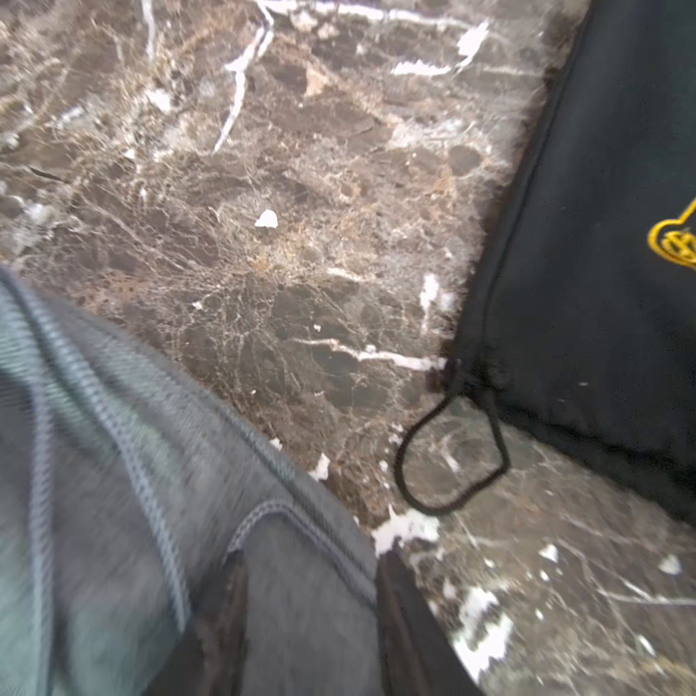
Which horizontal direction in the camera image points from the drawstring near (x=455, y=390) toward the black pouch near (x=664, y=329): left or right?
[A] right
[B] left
[A] right
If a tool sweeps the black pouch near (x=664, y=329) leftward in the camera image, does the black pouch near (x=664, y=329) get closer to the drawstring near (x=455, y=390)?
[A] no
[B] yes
[B] yes
